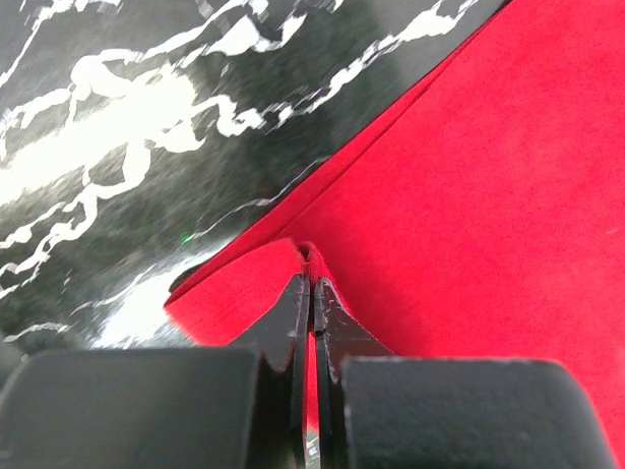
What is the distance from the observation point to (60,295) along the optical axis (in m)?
0.22

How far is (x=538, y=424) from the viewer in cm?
3.0

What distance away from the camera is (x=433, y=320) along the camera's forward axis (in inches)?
11.10

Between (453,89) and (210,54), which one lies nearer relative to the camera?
(210,54)

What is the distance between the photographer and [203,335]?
0.23m

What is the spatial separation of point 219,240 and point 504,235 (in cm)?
19.6

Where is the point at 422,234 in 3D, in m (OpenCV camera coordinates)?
(0.073, 0.000, 0.263)

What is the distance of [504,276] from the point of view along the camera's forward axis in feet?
0.94

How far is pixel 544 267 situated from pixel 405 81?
17.4cm

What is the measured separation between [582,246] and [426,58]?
0.19m

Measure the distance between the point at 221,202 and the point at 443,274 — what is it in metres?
0.16

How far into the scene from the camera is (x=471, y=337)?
29.2 centimetres

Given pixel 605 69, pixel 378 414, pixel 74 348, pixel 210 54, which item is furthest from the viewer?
pixel 605 69

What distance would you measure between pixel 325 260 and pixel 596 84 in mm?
220

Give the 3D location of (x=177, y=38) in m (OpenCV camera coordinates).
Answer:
(-0.070, -0.102, 0.207)

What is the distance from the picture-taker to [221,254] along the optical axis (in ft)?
0.78

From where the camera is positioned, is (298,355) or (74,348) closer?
(298,355)

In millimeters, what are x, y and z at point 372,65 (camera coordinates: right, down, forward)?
(35, -99, 232)

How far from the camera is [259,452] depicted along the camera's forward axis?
0.131 feet

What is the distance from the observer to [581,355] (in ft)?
1.05

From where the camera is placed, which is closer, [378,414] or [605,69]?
[378,414]

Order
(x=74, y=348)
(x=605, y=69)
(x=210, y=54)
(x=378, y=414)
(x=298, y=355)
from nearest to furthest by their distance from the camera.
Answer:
(x=378, y=414) < (x=298, y=355) < (x=210, y=54) < (x=74, y=348) < (x=605, y=69)

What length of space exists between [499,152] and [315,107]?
0.13 meters
